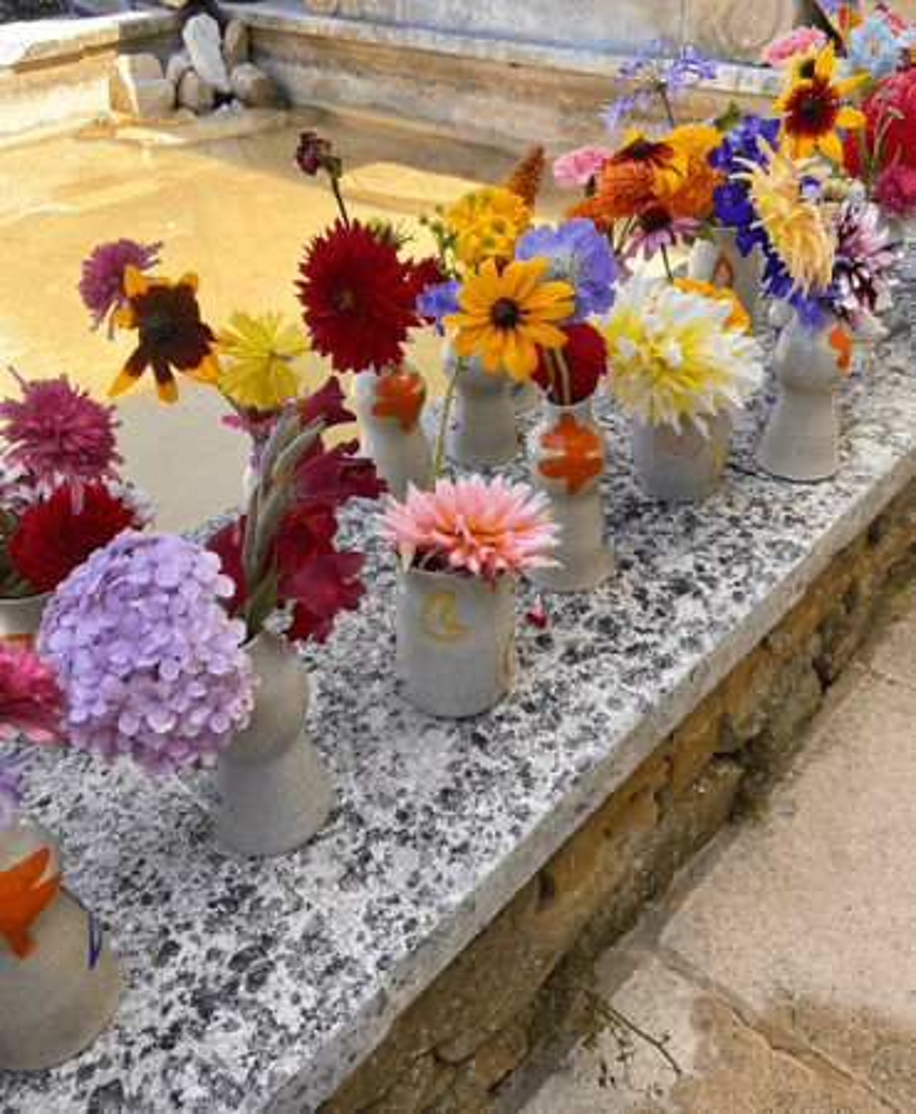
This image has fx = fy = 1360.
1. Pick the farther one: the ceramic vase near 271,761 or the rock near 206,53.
rock
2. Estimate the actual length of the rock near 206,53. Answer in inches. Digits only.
9.3
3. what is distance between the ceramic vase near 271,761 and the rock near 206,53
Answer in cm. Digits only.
364.0
